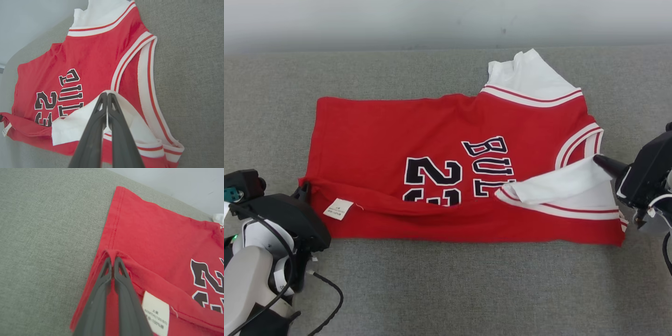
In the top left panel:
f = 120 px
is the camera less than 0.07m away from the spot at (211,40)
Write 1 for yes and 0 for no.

0

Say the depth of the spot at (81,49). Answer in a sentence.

That's 0.212m.

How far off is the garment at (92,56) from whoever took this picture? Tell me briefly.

Estimated at 0.204m.

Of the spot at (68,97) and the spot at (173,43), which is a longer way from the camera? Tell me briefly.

The spot at (68,97), by depth.

